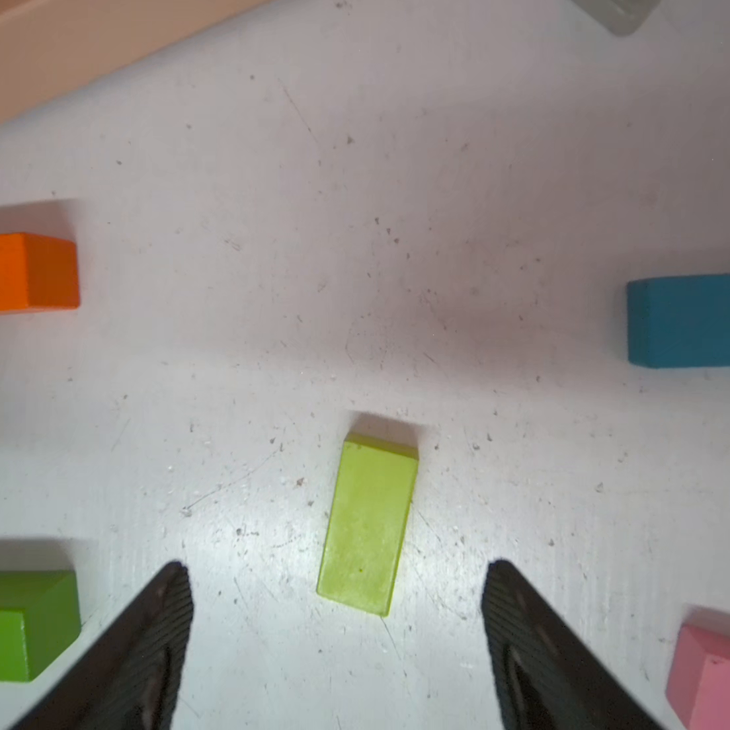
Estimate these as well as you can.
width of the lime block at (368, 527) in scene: 30 mm.
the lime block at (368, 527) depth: 174 mm.
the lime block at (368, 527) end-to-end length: 62 mm.
